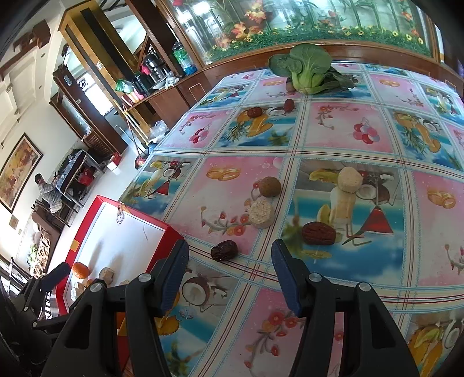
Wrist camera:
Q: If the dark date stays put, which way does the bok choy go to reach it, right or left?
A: left
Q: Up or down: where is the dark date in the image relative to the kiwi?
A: down
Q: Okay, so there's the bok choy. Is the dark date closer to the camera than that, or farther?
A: closer
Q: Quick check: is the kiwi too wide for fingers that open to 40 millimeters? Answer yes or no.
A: no
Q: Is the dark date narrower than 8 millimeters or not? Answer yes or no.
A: no
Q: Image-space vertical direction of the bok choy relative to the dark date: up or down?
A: up
